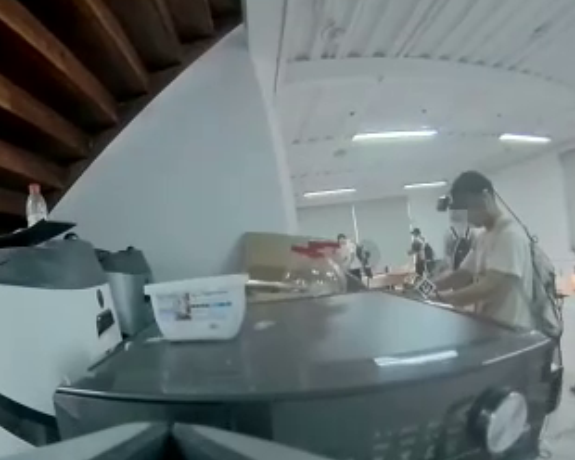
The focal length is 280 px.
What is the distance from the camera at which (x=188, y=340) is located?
39.4 centimetres

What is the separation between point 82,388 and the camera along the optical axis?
8.28 inches

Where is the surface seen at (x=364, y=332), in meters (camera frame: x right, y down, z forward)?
(0.114, 0.138, 0.397)

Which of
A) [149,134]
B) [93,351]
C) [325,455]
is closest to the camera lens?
[325,455]

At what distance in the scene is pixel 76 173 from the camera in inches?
54.86

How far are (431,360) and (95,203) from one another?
1746mm

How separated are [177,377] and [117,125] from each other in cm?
170.3

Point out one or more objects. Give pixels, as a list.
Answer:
- round knob [499,420]

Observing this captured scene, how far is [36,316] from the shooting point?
345 millimetres

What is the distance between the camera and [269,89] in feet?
7.184

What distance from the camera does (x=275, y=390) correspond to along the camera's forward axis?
23.0 centimetres

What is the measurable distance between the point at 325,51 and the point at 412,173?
3.250 meters

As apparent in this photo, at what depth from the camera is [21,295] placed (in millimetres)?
334

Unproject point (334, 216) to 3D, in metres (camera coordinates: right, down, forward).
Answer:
(0.918, -0.274, 5.817)

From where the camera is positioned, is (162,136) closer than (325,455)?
No

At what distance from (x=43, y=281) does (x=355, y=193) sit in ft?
17.274

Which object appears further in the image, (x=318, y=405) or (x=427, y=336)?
(x=427, y=336)

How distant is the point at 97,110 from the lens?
4.125ft
